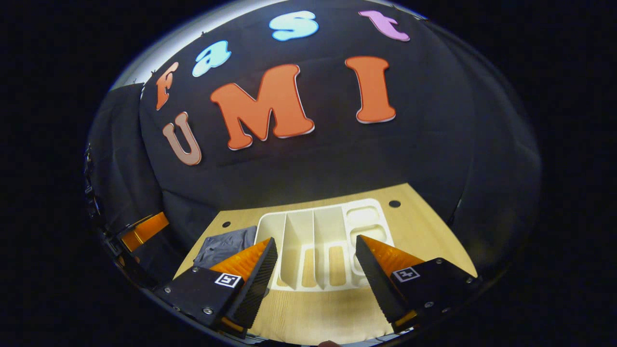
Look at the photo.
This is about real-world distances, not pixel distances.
The distance separating the spot at pixel (343, 176) and the spot at pixel (188, 150) is roughly 734 mm.
In the real scene, the spot at pixel (244, 171) and the spot at pixel (396, 87) are separated by 717 mm, point to point.
In this image, the depth of the spot at pixel (245, 219) is roughly 708 mm.
The estimated depth of the spot at pixel (336, 260) from the camera is 397 mm.
The estimated depth of the spot at pixel (396, 87) from the camera is 396 mm.
In camera coordinates, the spot at pixel (188, 150) has a depth of 559 mm.
The distance from the camera to the spot at pixel (405, 82) is 377 mm.
Relative to the camera, the spot at pixel (343, 176) sits at a depth of 637 mm.
